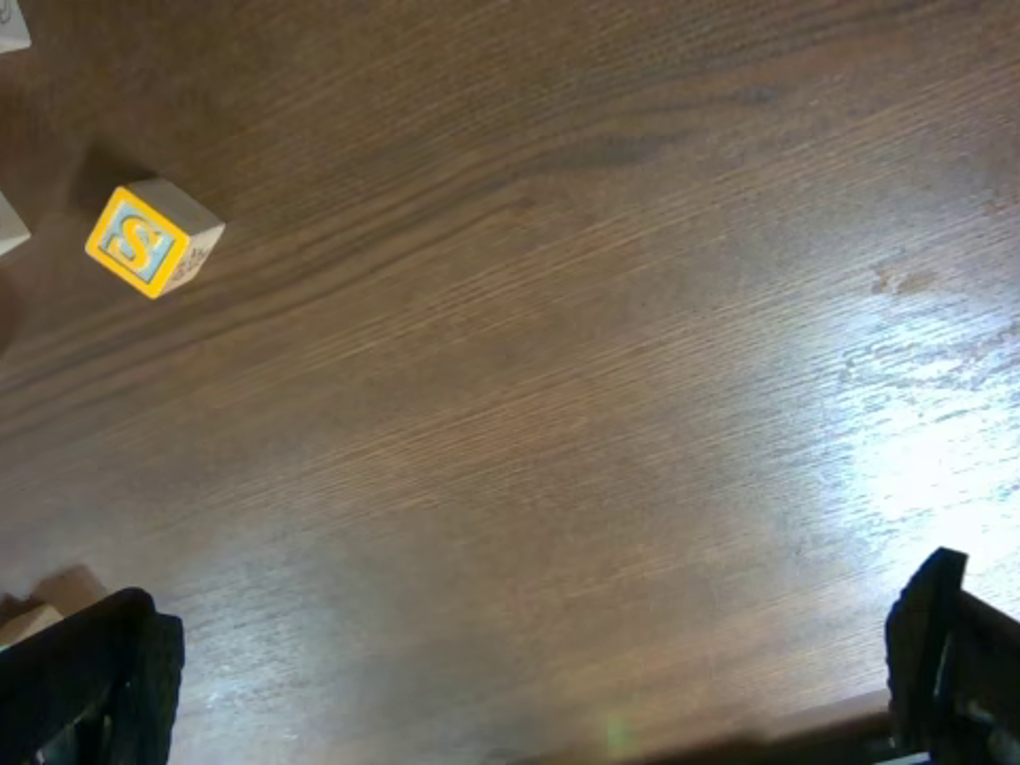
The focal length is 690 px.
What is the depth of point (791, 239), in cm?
26.6
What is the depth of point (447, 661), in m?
0.357
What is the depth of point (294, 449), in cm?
31.5
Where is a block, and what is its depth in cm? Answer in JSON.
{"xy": [154, 236], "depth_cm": 24.9}
